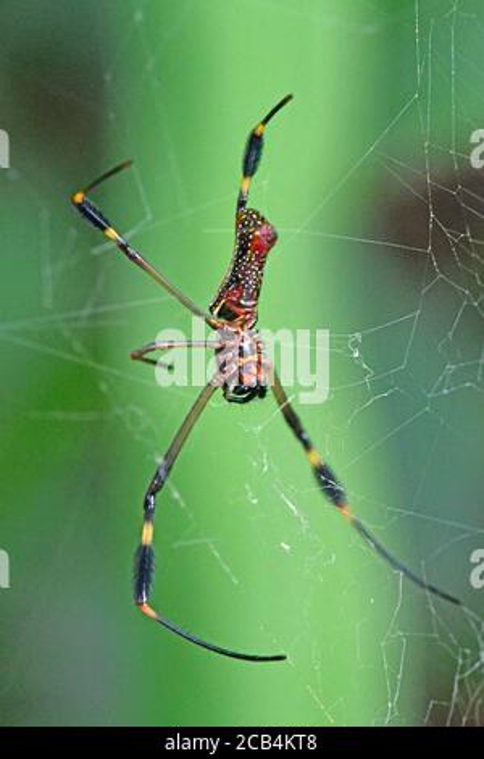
Measure the spider near (231, 372) for me, longest side. Answer in m. A rough figure will do. -> 0.08 meters
What's the distance from my viewpoint to the spider near (231, 372), in m? A rough figure will do. -> 0.23 meters
